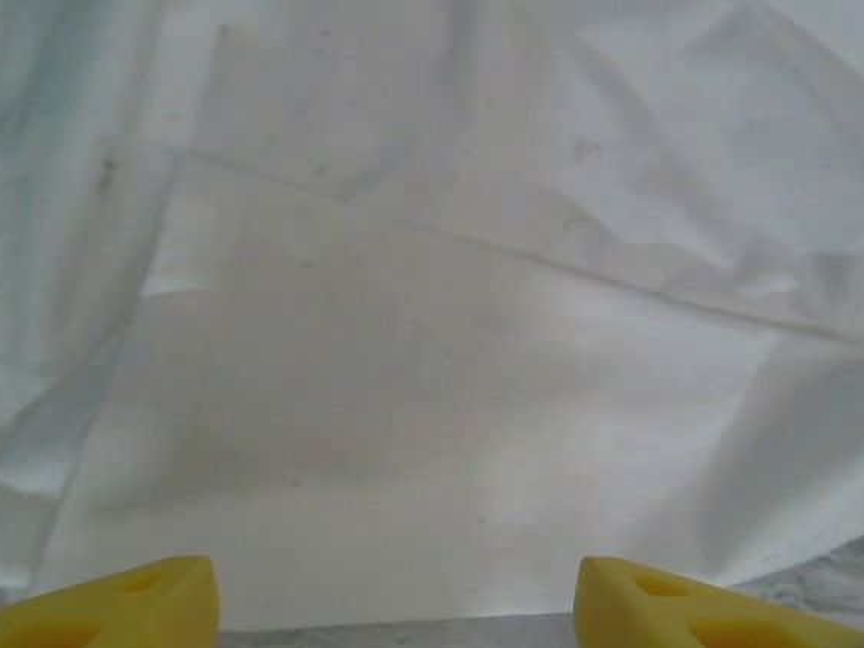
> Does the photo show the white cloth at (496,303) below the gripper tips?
no
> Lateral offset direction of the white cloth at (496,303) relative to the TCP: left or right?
right
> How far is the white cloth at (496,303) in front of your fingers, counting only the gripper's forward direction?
117 mm
